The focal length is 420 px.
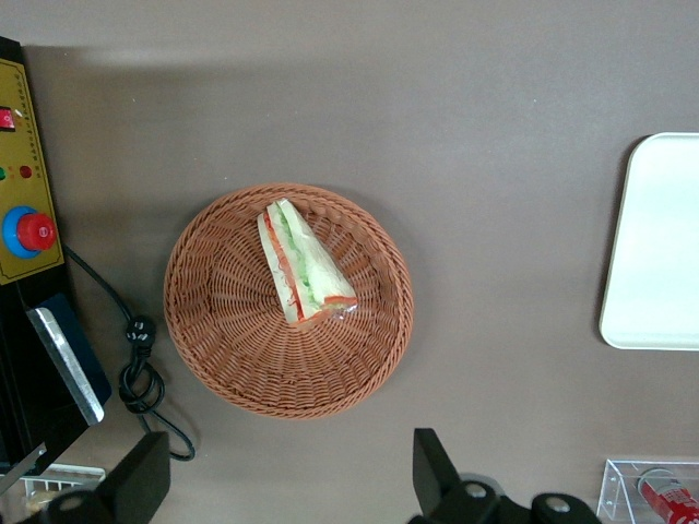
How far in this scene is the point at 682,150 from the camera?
0.482 meters

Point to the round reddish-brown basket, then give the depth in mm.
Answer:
(220, 361), 539 mm

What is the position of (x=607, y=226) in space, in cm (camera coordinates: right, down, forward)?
(30.9, -4.9, 50.9)

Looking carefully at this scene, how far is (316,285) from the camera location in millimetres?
421

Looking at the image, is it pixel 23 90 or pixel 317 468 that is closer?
pixel 23 90

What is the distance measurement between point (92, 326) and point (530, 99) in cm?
62.1

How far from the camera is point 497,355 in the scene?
1.827 feet

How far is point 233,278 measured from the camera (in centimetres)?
53.2

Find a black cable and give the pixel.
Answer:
(137, 372)

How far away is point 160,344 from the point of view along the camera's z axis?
1.874 feet

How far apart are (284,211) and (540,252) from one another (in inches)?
12.35

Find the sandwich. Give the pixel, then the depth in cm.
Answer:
[303,265], 43.0 cm

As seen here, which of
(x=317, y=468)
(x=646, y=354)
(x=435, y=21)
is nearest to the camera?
(x=435, y=21)

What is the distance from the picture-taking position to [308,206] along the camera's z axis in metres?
0.489

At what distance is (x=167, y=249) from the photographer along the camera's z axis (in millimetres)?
537

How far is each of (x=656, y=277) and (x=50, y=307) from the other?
28.72 inches

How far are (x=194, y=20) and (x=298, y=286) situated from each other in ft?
1.060

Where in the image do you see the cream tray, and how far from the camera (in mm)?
(661, 241), 507 mm

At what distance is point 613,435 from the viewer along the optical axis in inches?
22.83

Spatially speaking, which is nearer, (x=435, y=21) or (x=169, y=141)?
(x=435, y=21)

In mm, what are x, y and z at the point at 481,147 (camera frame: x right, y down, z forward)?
(150, -139, 492)
